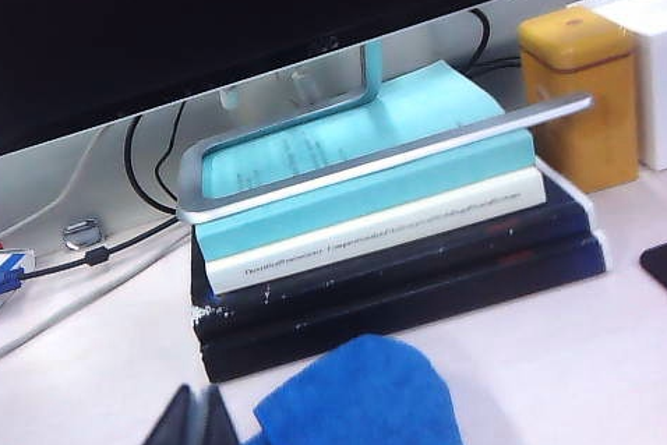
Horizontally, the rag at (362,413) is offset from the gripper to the right.
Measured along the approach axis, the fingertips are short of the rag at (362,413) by 17.2 centimetres.
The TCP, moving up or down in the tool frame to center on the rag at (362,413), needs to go 24.3 centimetres down.
